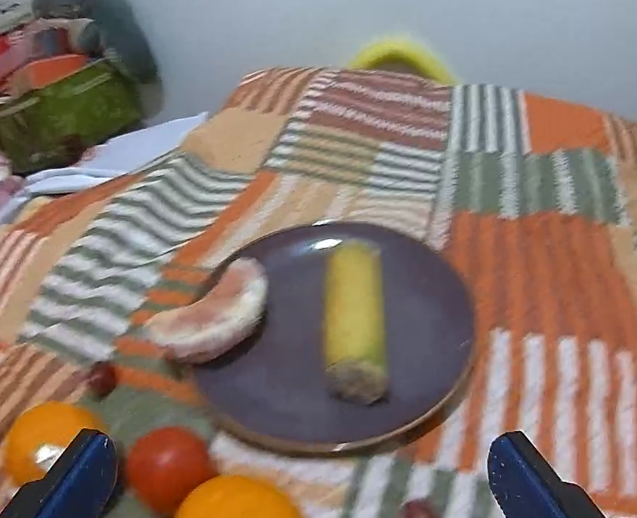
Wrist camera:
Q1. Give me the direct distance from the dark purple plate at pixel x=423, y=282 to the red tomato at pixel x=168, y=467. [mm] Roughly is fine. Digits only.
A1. 208

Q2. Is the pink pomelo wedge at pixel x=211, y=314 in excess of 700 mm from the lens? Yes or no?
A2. no

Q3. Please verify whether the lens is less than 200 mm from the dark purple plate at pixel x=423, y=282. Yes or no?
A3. no

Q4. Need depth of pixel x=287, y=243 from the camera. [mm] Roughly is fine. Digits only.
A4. 354

